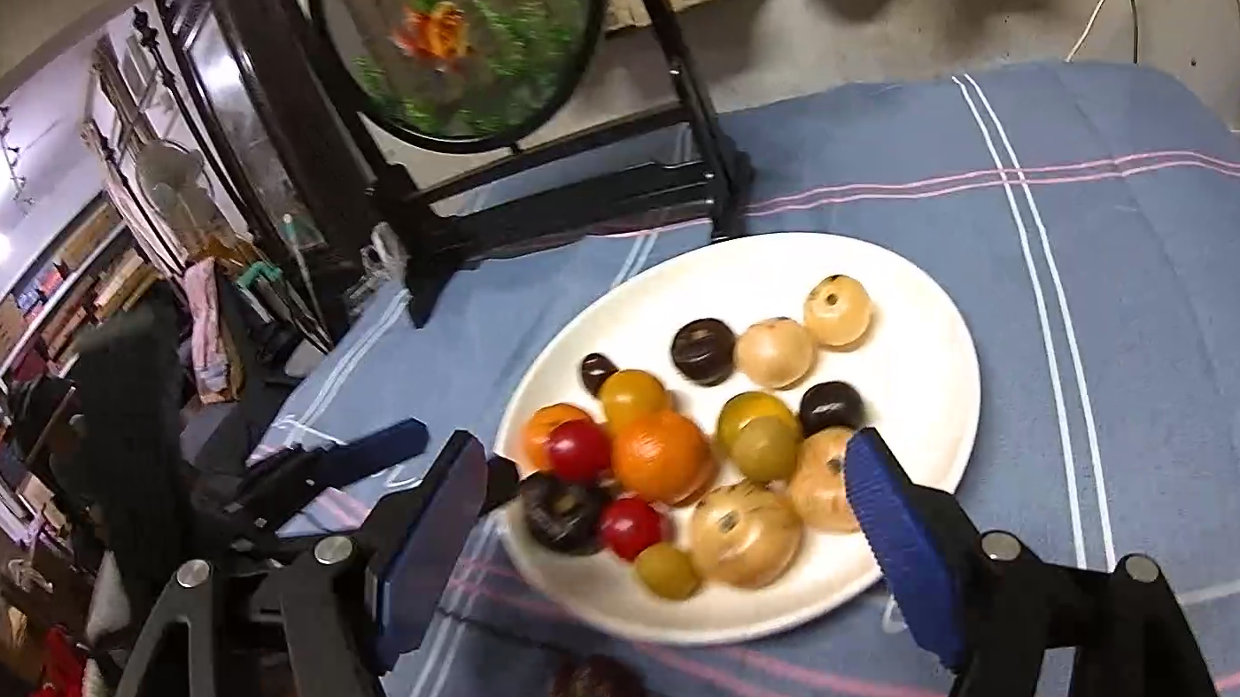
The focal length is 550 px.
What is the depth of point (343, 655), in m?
0.049
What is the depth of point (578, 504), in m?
0.243
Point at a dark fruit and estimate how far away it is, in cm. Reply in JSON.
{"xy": [702, 348], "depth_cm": 30.5}
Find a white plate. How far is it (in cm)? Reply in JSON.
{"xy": [914, 372], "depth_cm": 24.8}
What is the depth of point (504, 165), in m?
0.468
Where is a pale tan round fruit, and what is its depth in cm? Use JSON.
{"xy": [776, 348], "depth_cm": 27.7}
